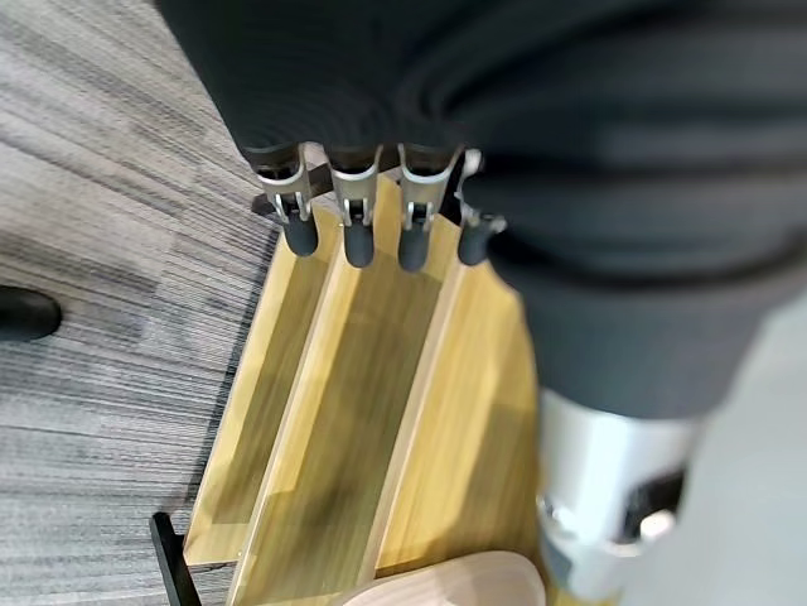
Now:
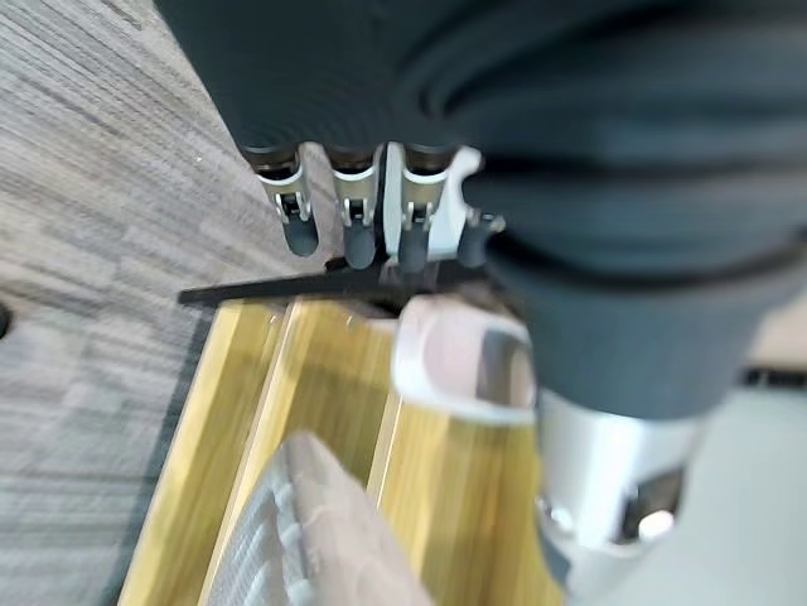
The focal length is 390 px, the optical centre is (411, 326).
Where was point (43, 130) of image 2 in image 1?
[126, 32]
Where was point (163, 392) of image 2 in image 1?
[240, 295]
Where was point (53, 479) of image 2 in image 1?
[149, 361]
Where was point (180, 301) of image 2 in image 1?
[254, 208]
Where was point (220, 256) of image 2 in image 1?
hidden
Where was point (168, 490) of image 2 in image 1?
[244, 384]
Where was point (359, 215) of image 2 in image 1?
on the gripper
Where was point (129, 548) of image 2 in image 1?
[214, 428]
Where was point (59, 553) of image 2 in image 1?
[156, 428]
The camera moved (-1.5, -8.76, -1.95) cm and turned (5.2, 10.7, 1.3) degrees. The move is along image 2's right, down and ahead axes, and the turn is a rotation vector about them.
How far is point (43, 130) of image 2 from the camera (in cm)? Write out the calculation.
In image 1: (126, 32)
Lens distortion: small
With the camera's turn undone = (126, 32) rotated by (-5.2, -10.7, -1.3) degrees = (14, 48)
Shift in y = 48 - 130 = -82 px
Pixels from centre = 48 - 326 = -278 px
Depth = (focal length * move down - pixels from centre * move ahead) / shift = (390 * (-8.76) - (-278) * (-1.95)) / (-82) = (-3416.4 - 542.1) / (-82) = -3958.5 / (-82) = 48.3 cm
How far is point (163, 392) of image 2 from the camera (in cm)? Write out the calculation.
In image 1: (240, 295)
Lens distortion: small
With the camera's turn undone = (240, 295) rotated by (-5.2, -10.7, -1.3) degrees = (145, 334)
Shift in y = 334 - 392 = -58 px
Pixels from centre = 334 - 326 = 8 px
Depth = (focal length * move down - pixels from centre * move ahead) / shift = (390 * (-8.76) - 8 * (-1.95)) / (-58) = (-3416.4 - (-15.6)) / (-58) = -3400.8 / (-58) = 58.6 cm
